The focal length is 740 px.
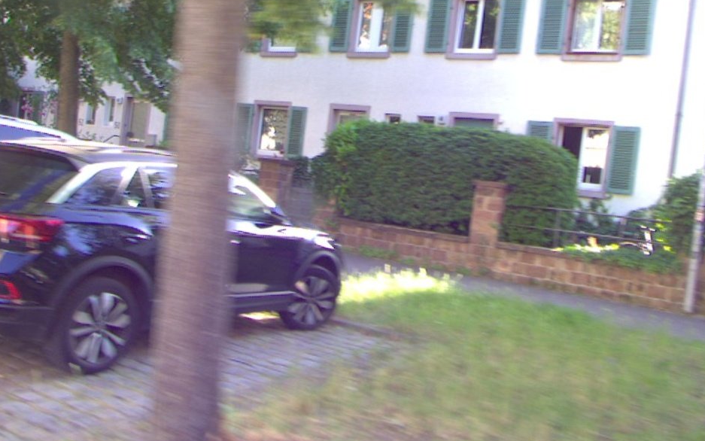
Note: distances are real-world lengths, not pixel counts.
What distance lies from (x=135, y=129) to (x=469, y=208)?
14410 millimetres

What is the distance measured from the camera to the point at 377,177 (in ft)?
45.0

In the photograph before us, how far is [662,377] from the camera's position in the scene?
6.08 meters

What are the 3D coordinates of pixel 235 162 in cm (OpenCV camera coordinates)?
(-45, -22, 288)

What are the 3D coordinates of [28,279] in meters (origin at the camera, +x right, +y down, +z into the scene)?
(-2.02, 0.36, 4.76)

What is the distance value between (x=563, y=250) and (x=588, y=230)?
3979 millimetres

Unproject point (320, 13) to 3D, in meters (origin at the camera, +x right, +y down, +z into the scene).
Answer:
(-0.16, -1.02, 3.82)

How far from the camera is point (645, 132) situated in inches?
584

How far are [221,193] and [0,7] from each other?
12091 mm

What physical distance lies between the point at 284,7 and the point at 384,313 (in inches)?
193

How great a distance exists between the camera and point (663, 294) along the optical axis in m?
10.8

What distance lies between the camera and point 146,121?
23340 mm

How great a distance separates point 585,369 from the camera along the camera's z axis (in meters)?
6.18

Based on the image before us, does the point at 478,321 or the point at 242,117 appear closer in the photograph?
the point at 242,117

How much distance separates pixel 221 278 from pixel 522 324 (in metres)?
5.61

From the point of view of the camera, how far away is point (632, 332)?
8.06 metres

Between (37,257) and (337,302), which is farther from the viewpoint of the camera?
(337,302)

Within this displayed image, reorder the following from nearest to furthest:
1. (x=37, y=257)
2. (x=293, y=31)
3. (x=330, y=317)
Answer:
1. (x=293, y=31)
2. (x=37, y=257)
3. (x=330, y=317)

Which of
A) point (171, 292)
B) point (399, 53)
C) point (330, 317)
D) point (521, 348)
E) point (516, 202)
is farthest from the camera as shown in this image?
point (399, 53)

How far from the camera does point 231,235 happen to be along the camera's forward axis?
9.57ft

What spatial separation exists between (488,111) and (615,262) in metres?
6.50

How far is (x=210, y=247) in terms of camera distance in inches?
111

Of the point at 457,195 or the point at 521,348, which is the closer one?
the point at 521,348
